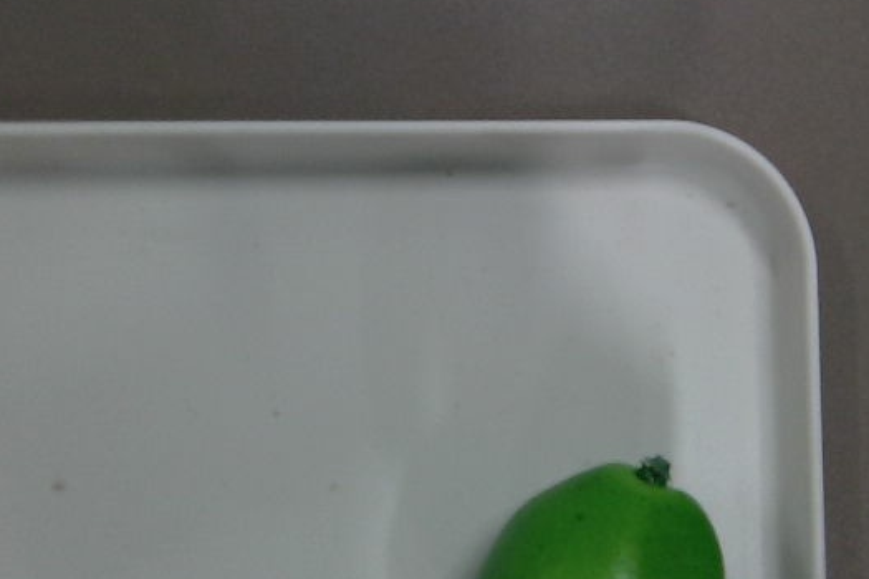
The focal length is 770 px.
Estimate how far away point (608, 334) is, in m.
0.18
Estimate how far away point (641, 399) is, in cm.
18.6
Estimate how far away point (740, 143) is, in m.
0.18
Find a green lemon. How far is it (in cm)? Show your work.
Position in the image: (608, 563)
Endpoints: (490, 553), (720, 553)
Size in the image = 720 − 490 = 230 px
Physical size ≈ 4.8 cm
Distance from the camera = focal length × physical size / size in the image = 770 × 4.8 / 230 = 16.1 cm
